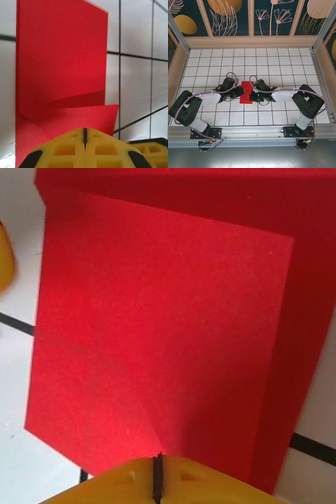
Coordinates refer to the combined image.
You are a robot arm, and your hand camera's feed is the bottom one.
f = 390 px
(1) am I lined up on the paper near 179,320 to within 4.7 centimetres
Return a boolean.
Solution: true
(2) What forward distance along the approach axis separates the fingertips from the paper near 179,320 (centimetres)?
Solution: I'd say 2.8 centimetres.
